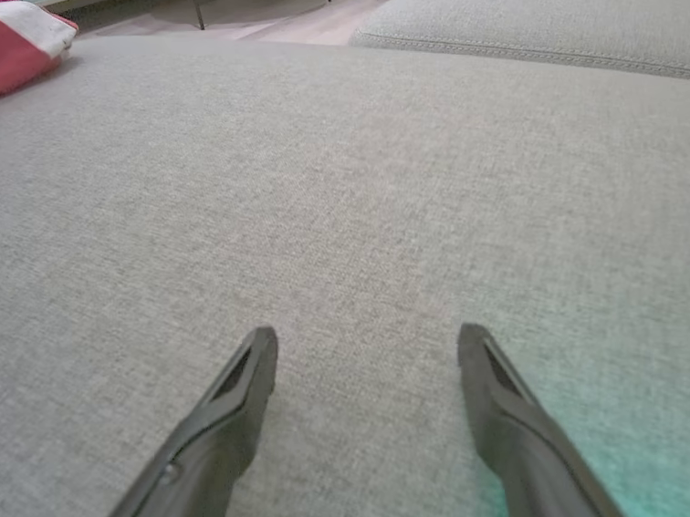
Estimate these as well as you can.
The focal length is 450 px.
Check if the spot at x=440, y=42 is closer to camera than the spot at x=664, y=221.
no
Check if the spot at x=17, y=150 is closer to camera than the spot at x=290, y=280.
no
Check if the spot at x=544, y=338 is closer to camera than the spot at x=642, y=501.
no
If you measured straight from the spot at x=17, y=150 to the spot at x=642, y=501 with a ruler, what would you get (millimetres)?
266
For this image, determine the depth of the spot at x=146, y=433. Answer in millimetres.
99
